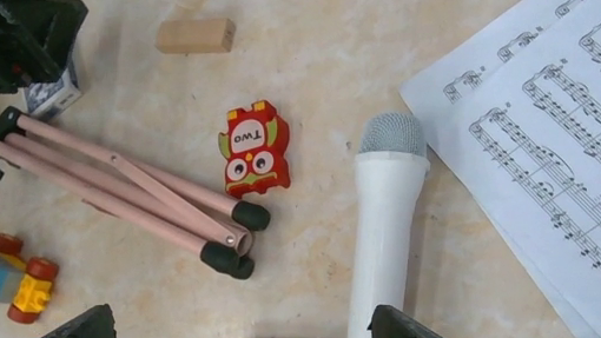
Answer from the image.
i want the white microphone at [390, 160] where the red owl toy at [255, 143] is. how far left/right, up/down and forward/back in camera terms?
Answer:
0.083 m left, 0.027 m up, 0.083 m forward
Would the gripper, opening to 0.029 m, be wide enough for the red owl toy? Write 1 for yes and 0 for no.
Answer:
0
